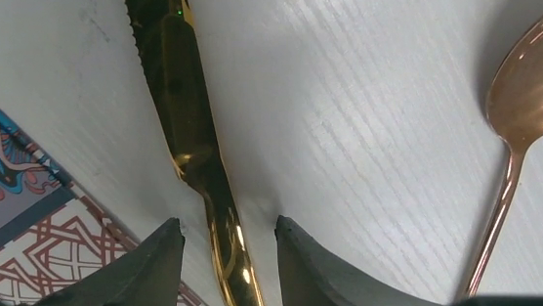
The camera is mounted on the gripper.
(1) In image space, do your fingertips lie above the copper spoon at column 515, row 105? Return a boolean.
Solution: false
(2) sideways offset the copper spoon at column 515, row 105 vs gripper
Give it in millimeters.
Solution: 91 to the right
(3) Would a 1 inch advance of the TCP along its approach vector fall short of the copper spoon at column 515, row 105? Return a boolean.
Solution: false
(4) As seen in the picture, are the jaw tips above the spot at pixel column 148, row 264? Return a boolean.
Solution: true
